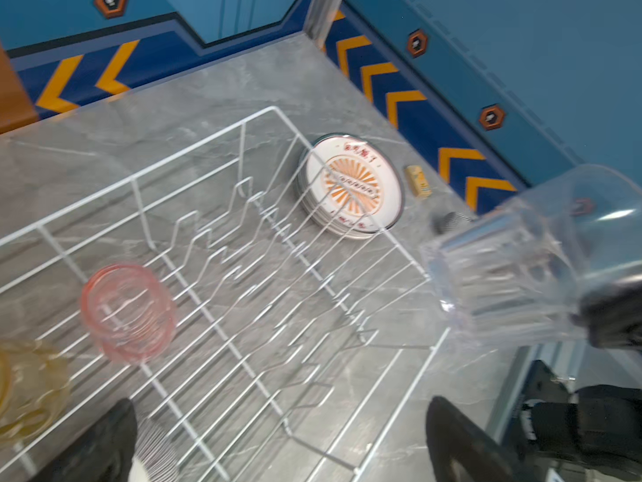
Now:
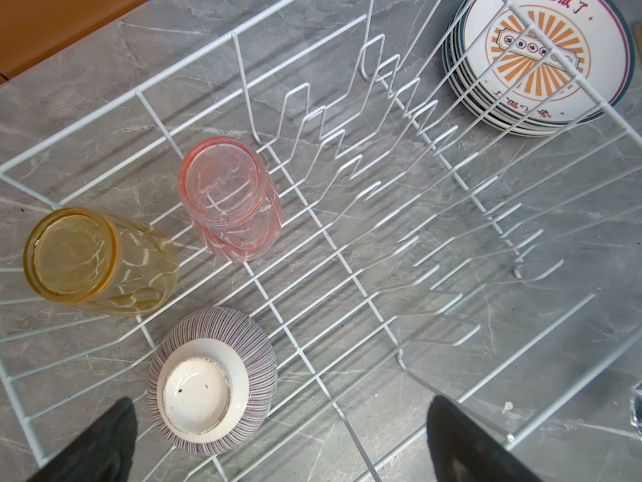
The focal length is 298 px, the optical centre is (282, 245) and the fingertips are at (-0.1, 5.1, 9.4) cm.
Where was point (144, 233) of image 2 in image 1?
[34, 353]
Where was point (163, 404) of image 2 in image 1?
out of view
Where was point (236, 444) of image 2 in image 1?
out of view
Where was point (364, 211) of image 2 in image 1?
[249, 302]
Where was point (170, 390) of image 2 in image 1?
out of view
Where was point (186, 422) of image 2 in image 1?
out of view
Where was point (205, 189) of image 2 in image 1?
[106, 309]
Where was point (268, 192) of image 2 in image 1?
[164, 301]
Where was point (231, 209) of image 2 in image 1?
[130, 323]
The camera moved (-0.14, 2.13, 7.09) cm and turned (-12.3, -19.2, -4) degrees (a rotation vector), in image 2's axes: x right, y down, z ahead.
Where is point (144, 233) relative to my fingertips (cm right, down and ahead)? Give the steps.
Match in image 1: (34, 353)
Lens distortion: small
With the camera's turn undone = (34, 353) rotated by (12.3, 19.2, 4) degrees = (173, 261)
Disparity in x = 173 - 144 = 29 px
Pixels from centre = 173 - 282 = -109 px
Depth = (focal length × move right - pixels from centre × move ahead) / disparity = (298 × (-0.14) - (-109) × 7.09) / 29 = (-41.72 - (-772.81)) / 29 = 731.09 / 29 = 25.2 cm
Right of the camera = (x - centre x) × depth / focal length = (144 - 282) × 25.2 / 298 = -11.7 cm
Down from the camera = (y - centre y) × depth / focal length = (233 - 245) × 25.2 / 298 = -1.0 cm
Offset = (right, down, depth) - fingertips = (-11.7, -1.0, 25.2) - (-0.1, 5.1, 9.4) = (-11.6, -6.1, 15.8) cm
Would the fingertips close on that exact spot? no
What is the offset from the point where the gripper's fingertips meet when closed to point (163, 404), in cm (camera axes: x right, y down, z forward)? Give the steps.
Match in image 1: out of view, so can't triangulate
Depth ≈ 21.3 cm
Right of the camera ≈ -8.5 cm
Down from the camera ≈ 10.6 cm
Offset = (right, down, depth) - fingertips = (-8.5, 10.6, 21.3) - (-0.1, 5.1, 9.4) = (-8.4, 5.5, 11.9) cm
Would the fingertips close on that exact spot? no
